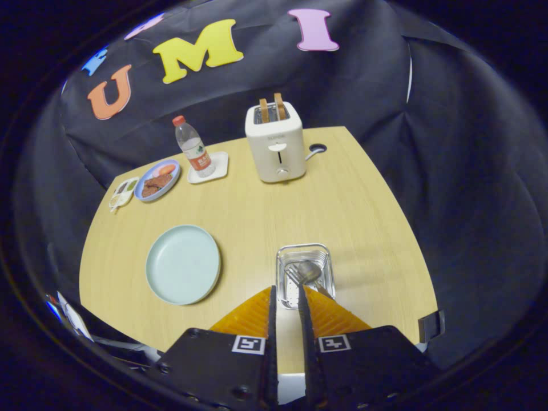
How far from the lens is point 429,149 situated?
0.51 metres

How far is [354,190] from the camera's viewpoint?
1.348 ft

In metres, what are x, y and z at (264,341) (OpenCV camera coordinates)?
(-0.006, 0.069, 0.059)

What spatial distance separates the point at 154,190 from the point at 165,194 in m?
0.05

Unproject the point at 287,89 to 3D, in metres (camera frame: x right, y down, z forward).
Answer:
(0.043, -0.514, 0.573)

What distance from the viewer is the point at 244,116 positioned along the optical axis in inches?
26.05

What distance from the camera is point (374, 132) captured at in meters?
0.71

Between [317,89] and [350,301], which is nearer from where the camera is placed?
[350,301]

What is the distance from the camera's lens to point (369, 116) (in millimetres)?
644

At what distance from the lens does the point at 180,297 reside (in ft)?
0.96

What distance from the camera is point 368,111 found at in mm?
623

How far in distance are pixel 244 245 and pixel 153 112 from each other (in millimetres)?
774

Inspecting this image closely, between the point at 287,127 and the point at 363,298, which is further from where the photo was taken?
the point at 287,127

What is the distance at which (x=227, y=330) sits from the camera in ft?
0.24

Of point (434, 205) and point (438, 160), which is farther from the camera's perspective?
point (434, 205)

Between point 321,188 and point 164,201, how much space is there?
0.47 meters

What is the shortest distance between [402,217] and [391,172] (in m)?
0.65
